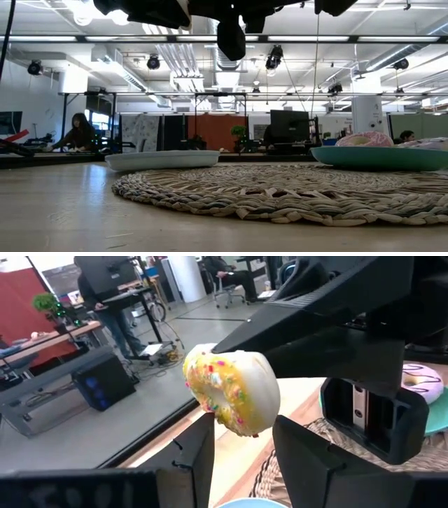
**The lilac-white donut at 421,382, left or right of the fingertips, and how much? (Unit: centimeters) A rough figure will do.**
right: 33 centimetres

**Determine if the end effector, advanced 50 centimetres along its pointing direction, would still be short of the lilac-white donut at 421,382.**
no

